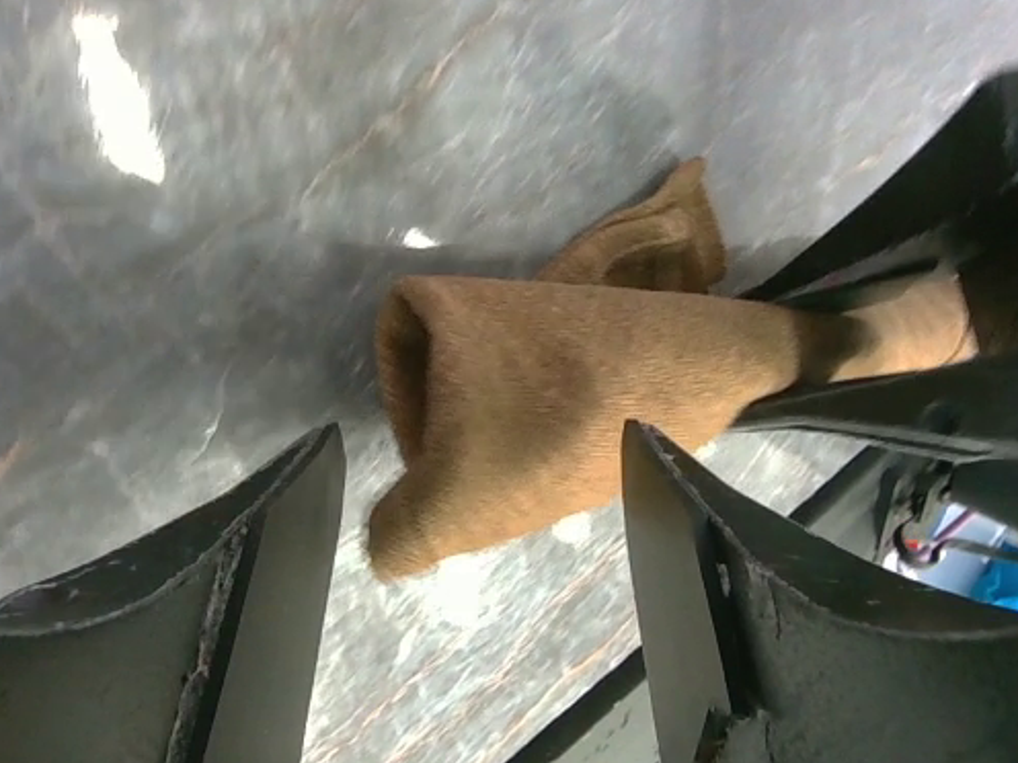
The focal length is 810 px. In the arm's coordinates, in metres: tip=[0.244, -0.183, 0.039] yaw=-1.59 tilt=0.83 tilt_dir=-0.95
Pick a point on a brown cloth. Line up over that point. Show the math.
Brown cloth: at (512, 382)
Where the gripper would land: (443, 424)
Gap right in the picture ≈ 0.015 m
Gap up in the picture ≈ 0.005 m
Picture right, in the arm's axes = (cos(yaw), sin(yaw)) = (cos(-1.59), sin(-1.59)) = (-0.019, -1.000)
Picture up, in the arm's axes = (-sin(yaw), cos(yaw)) = (1.000, -0.019)
Move = gap right × picture right + gap up × picture up = 0.015 × (-0.019, -1.000) + 0.005 × (1.000, -0.019) = (0.005, -0.015) m
New position = tip + move = (0.244, -0.183) + (0.005, -0.015) = (0.249, -0.198) m
Length of the move = √(0.005² + (-0.015)²) = 0.016 m
Already lined up (within 0.02 m)? 0.016 < 0.02, so yes
